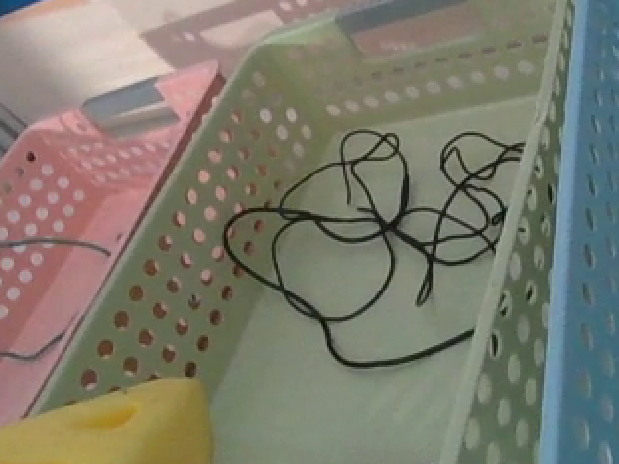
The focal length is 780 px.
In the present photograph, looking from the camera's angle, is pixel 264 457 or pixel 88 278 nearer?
pixel 264 457

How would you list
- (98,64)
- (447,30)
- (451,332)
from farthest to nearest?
(98,64)
(447,30)
(451,332)

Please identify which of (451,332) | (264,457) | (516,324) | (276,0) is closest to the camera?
(516,324)

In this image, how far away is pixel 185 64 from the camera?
2.129ft

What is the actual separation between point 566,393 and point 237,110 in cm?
28.7

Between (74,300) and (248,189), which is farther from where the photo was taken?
(74,300)

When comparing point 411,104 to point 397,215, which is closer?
point 397,215

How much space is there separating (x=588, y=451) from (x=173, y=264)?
24.7 centimetres

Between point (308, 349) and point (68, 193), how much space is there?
0.980 feet

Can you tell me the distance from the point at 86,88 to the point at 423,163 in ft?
1.407

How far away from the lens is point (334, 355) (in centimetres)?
37.8

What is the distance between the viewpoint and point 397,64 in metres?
0.428

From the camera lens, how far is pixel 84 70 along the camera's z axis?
2.370 feet

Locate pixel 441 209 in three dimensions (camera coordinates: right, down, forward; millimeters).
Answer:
(68, -12, 398)

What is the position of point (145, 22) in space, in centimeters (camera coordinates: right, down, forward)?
(-12.9, -16.7, 62.5)

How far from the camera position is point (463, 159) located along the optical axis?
1.344 ft

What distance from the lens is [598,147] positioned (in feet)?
0.889

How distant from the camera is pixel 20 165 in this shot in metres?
0.592

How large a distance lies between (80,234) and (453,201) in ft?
1.090

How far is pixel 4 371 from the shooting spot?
55.5 cm

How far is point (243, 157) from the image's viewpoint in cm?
45.0

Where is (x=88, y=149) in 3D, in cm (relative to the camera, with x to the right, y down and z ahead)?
(-16.1, -6.2, 59.6)

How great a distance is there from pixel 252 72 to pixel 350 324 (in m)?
0.163
